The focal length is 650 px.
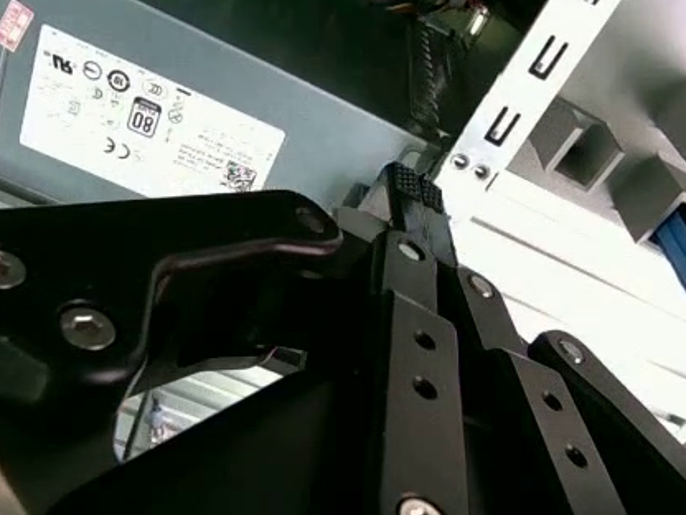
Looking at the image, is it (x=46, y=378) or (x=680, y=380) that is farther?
(x=680, y=380)

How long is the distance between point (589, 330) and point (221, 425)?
40.9cm

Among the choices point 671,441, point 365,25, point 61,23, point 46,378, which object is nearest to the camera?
point 46,378

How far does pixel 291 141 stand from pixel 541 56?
0.079 m

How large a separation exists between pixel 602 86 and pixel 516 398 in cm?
29.5

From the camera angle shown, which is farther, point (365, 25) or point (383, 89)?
point (365, 25)

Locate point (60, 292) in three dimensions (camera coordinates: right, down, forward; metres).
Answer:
(-0.032, 0.004, 0.075)

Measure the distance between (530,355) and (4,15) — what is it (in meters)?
0.174

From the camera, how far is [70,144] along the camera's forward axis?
0.693 ft

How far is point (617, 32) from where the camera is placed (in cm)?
32.5

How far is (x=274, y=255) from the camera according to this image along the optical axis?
10.4 cm

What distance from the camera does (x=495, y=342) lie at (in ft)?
0.363

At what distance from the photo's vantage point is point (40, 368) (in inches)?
2.61

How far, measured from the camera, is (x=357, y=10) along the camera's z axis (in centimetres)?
28.3

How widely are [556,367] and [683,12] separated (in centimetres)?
28.0

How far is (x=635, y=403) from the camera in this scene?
0.358 feet

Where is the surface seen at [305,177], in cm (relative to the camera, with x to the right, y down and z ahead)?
(-1.2, -2.6, 21.2)

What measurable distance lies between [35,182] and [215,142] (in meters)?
0.065

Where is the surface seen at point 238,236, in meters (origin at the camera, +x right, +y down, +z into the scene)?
(-0.016, -0.003, 0.101)

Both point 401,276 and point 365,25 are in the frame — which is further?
point 365,25

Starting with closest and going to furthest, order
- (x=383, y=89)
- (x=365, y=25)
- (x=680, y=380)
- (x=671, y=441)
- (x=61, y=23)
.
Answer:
(x=671, y=441) < (x=61, y=23) < (x=383, y=89) < (x=365, y=25) < (x=680, y=380)

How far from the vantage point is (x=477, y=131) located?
0.600ft

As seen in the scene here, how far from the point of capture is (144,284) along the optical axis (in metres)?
0.083
